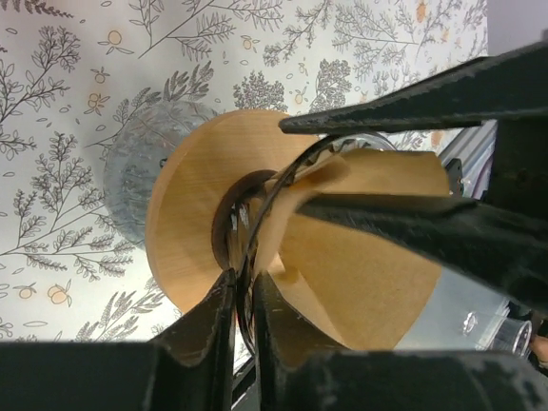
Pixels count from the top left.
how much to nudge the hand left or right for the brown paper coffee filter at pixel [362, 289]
Right 53 mm.
